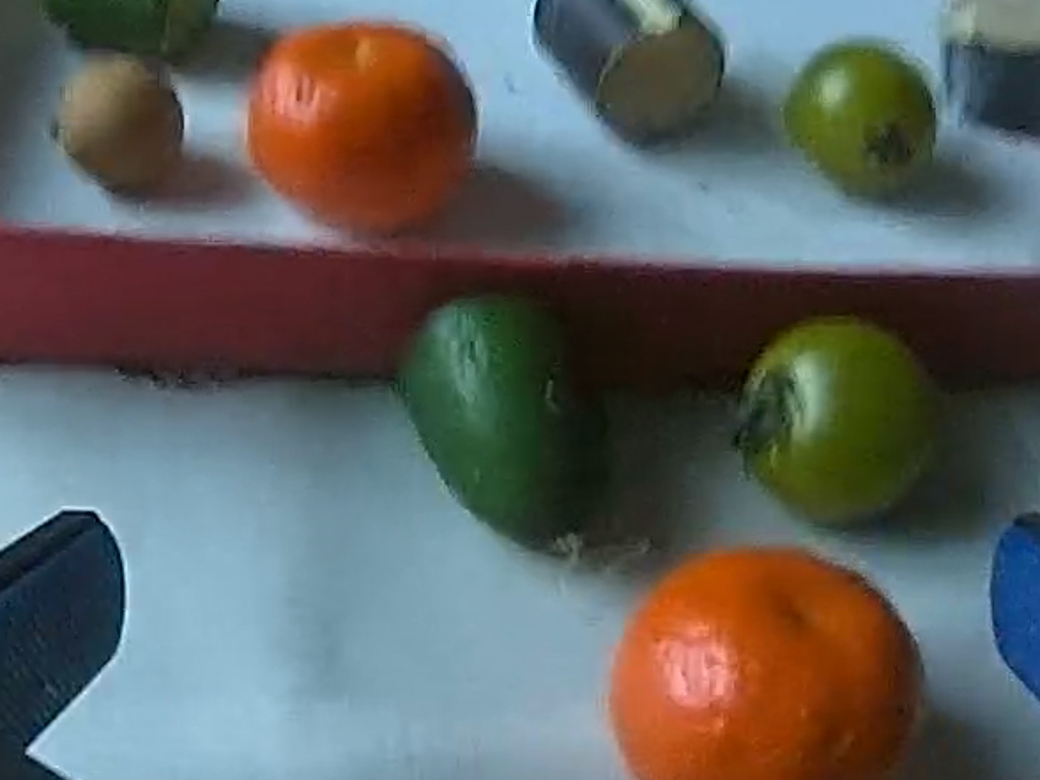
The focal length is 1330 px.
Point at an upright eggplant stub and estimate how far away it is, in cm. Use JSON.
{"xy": [1010, 50], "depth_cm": 30.7}
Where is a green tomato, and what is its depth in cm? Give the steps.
Position in the image: (858, 114)
Edge pixels: (809, 60), (920, 171)
Apparent size = sqrt((920 - 809)^2 + (171 - 60)^2) = 157 px
True size: about 3.5 cm
Distance = focal length * true size / apparent size = 1330 * 3.5 / 157 = 29.6 cm
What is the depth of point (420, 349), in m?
0.210
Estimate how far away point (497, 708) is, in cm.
18.2
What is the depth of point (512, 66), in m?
0.318
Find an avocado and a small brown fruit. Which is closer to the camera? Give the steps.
Avocado: at (504, 418), depth: about 20.0 cm
Small brown fruit: at (122, 121), depth: about 24.8 cm
Depths: 20.0 < 24.8
Closer to the camera: avocado
